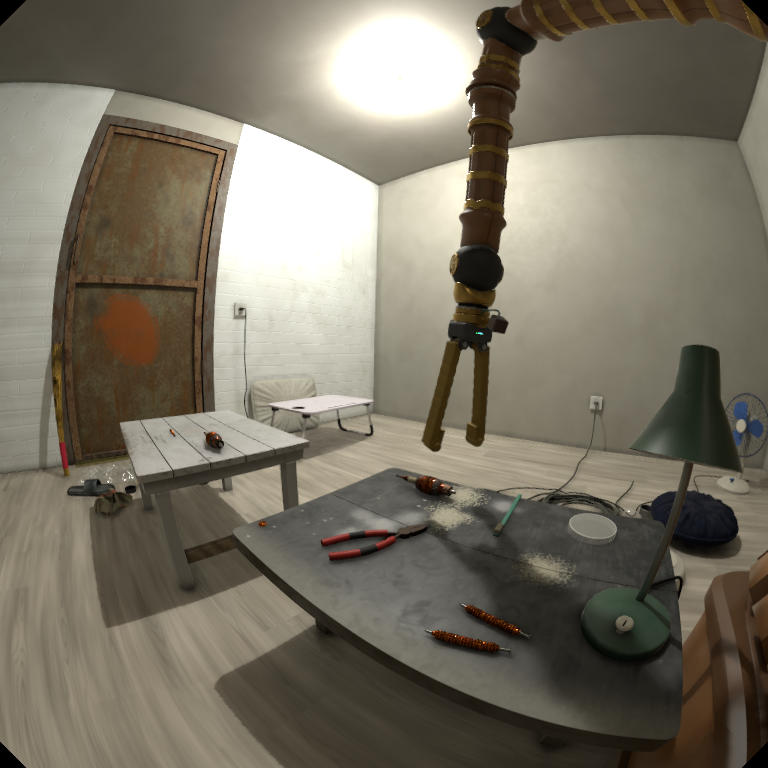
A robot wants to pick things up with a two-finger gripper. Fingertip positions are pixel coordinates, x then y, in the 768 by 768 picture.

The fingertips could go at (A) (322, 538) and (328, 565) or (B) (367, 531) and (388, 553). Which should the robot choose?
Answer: B

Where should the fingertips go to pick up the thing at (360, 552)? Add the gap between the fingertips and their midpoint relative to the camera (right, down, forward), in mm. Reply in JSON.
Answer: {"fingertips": [[367, 528], [396, 553]], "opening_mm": 86, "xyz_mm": [-5, 251, 465]}

